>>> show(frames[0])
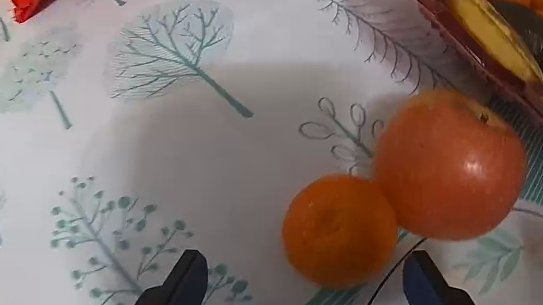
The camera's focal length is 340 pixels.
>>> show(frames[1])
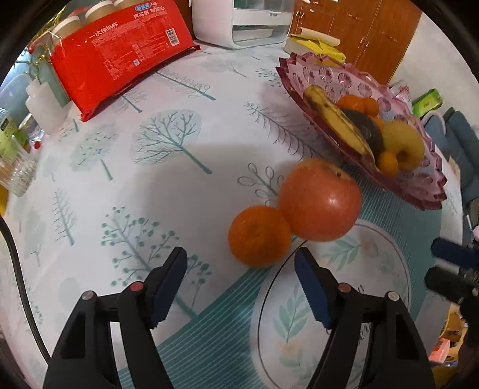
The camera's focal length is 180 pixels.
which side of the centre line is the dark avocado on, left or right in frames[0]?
right
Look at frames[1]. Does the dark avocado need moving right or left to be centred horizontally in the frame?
left
